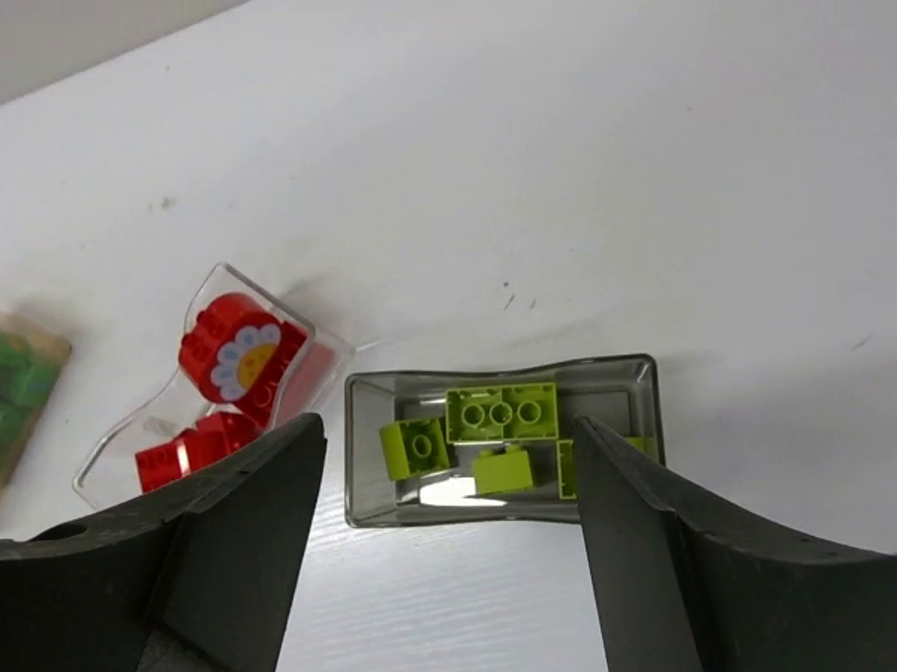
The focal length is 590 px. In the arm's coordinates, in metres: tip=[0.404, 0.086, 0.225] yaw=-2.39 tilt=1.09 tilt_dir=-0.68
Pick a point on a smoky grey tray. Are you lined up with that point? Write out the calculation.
Smoky grey tray: pixel (500, 377)
Spot straight below the gripper: (547, 456)
Gap right in the picture ≈ -0.024 m
Gap up in the picture ≈ 0.044 m
Picture right, in the arm's axes = (cos(yaw), sin(yaw)) = (cos(-2.39), sin(-2.39)) = (-0.731, -0.683)
Picture up, in the arm's axes = (-sin(yaw), cos(yaw)) = (0.683, -0.731)
Move = gap right × picture right + gap up × picture up = -0.024 × (-0.731, -0.683) + 0.044 × (0.683, -0.731) = (0.048, -0.016) m
New position = tip + move = (0.404, 0.086) + (0.048, -0.016) = (0.452, 0.070) m
Length of the move = √(0.048² + (-0.016)²) = 0.051 m
Lined up (within 0.02 m)? 0.051 ≥ 0.02, so no
